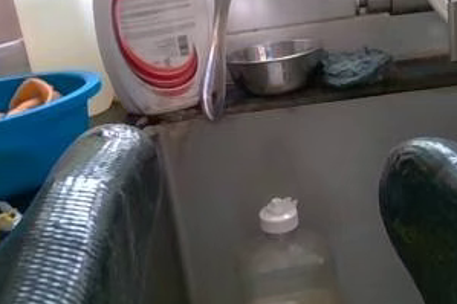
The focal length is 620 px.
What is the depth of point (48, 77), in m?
0.465
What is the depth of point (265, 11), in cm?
54.1
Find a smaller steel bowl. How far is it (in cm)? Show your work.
Pixel: (277, 67)
Endpoints: (233, 76), (320, 60)
Apparent size = √((320 - 233)² + (76 - 60)²) = 88 px
Actual size ≈ 7.3 cm
Distance = focal length × actual size / apparent size = 620 × 7.3 / 88 = 51.4 cm
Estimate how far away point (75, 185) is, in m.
0.074
